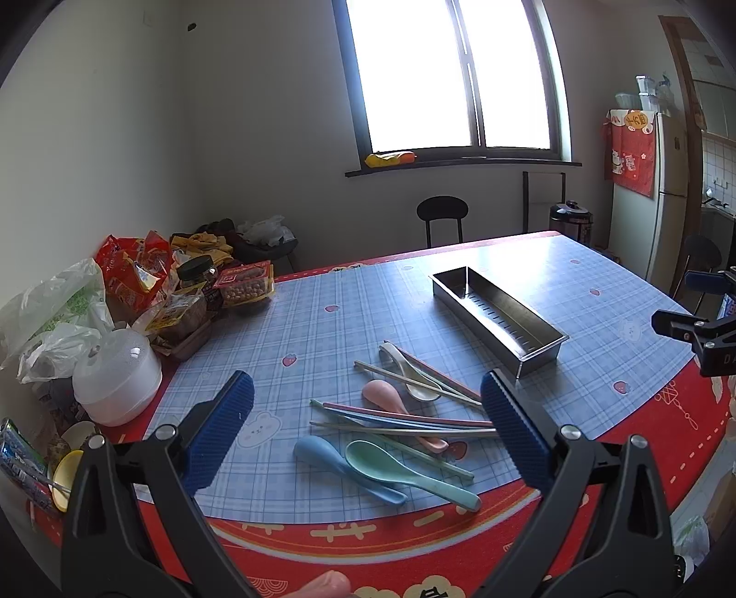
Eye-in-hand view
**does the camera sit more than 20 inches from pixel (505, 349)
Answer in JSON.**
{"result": false}

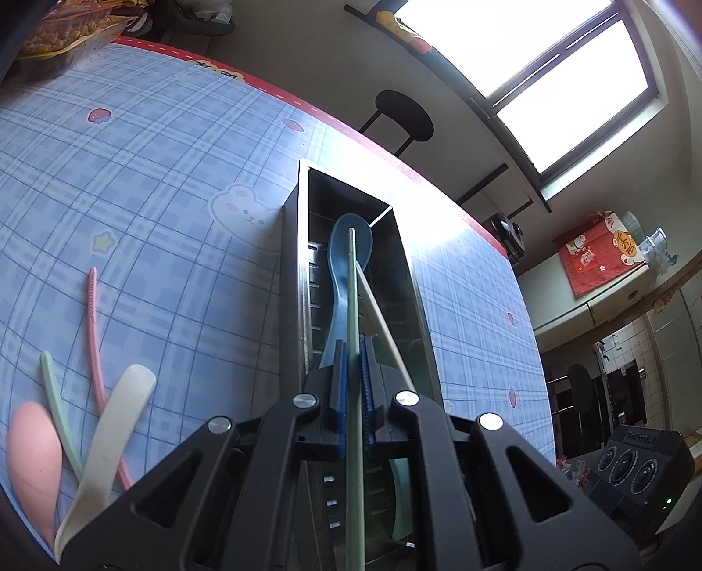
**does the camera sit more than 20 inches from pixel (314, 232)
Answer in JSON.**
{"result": false}

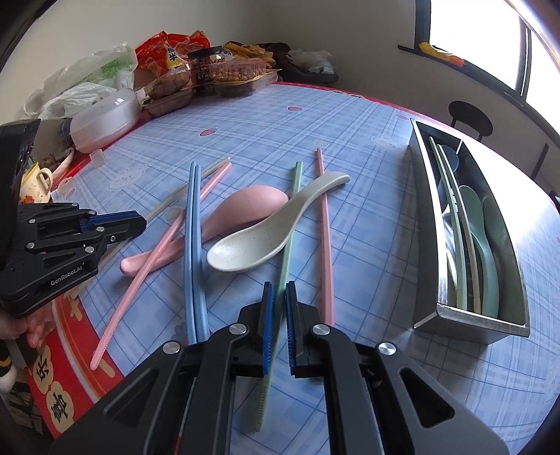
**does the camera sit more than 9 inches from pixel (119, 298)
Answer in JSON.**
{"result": false}

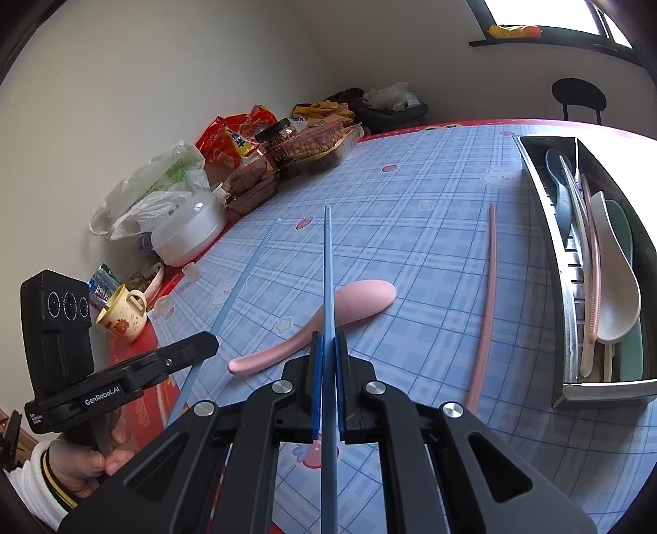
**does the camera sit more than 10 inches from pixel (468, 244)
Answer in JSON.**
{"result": false}

